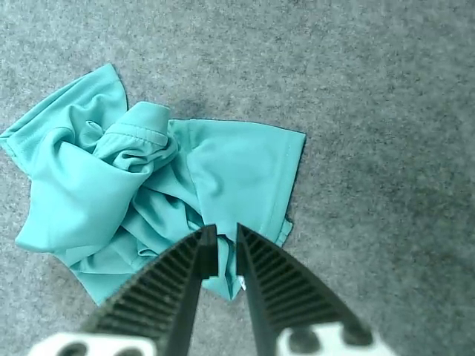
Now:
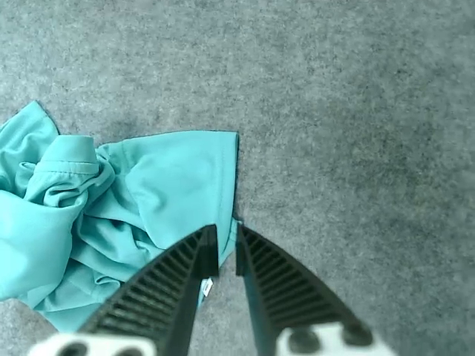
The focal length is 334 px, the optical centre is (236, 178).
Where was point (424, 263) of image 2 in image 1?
[467, 304]
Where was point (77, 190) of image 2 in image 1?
[145, 158]
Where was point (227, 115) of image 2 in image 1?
[298, 115]
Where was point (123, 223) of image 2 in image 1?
[178, 201]
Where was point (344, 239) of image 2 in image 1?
[392, 262]
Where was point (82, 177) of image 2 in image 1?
[153, 147]
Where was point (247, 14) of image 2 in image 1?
[338, 20]
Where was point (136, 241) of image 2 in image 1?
[188, 221]
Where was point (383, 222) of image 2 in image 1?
[435, 253]
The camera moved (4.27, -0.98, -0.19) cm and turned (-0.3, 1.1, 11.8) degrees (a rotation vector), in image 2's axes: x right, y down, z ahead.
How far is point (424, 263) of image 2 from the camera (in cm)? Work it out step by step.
Same point in image 1: (467, 304)
Lens distortion: small
With the camera's turn undone = (467, 304) rotated by (0.3, -1.1, -11.8) degrees = (478, 252)
Disparity in x = 478 - 424 = 54 px
Pixels from centre = 478 - 236 = 242 px
Depth = (focal length · move right - pixels from centre · move ahead) / disparity = (334 · 4.27 - 242 · (-0.19)) / 54 = (1426.18 - (-45.98)) / 54 = 1472.16 / 54 = 27.3 cm
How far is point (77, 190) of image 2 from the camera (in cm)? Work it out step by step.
Same point in image 1: (145, 158)
Lens distortion: small
With the camera's turn undone = (145, 158) rotated by (0.3, -1.1, -11.8) degrees = (136, 176)
Disparity in x = 136 - 77 = 59 px
Pixels from centre = 136 - 236 = -100 px
Depth = (focal length · move right - pixels from centre · move ahead) / disparity = (334 · 4.27 - (-100) · (-0.19)) / 59 = (1426.18 - 19) / 59 = 1407.18 / 59 = 23.9 cm
